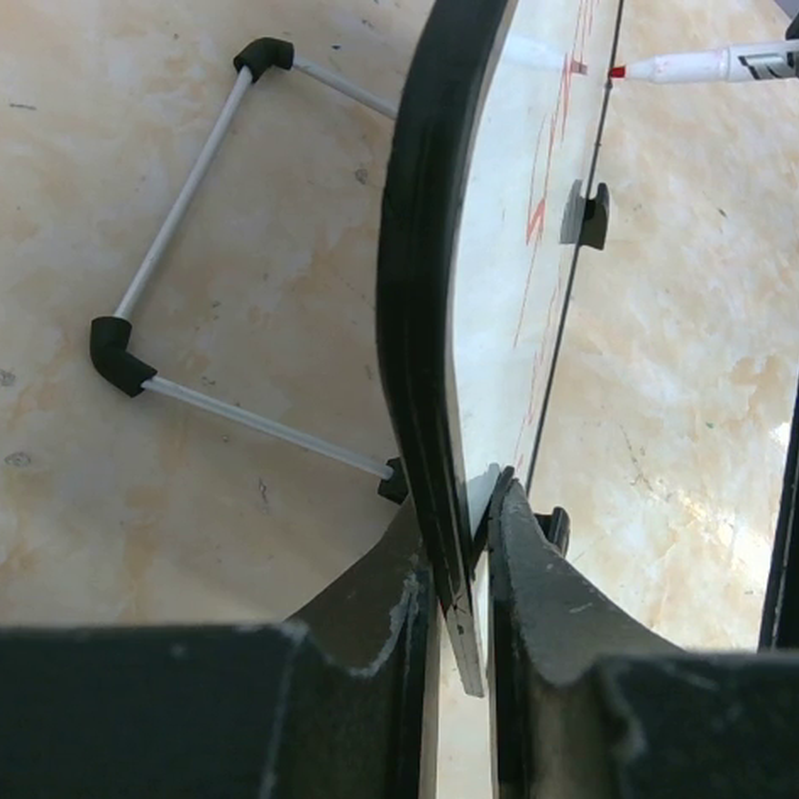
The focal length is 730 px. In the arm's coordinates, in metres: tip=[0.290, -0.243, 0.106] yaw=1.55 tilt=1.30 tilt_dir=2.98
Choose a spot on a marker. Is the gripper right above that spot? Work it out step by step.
Marker: pixel (742, 63)
Going straight down, the gripper lands at: (314, 576)
Gap right in the picture ≈ 0.072 m
Gap up in the picture ≈ 0.129 m
Picture right, in the arm's axes = (cos(yaw), sin(yaw)) = (cos(1.55), sin(1.55)) = (0.021, 1.000)
Picture up, in the arm's axes = (-sin(yaw), cos(yaw)) = (-1.000, 0.021)
Move = gap right · picture right + gap up · picture up = 0.072 · (0.021, 1.000) + 0.129 · (-1.000, 0.021) = (-0.127, 0.075) m
Target = tip + move = (0.290, -0.243) + (-0.127, 0.075) = (0.163, -0.168) m
Distance to move = √((-0.127)² + 0.075²) = 0.147 m
Lined up (within 0.02 m)? 0.147 ≥ 0.02, so no
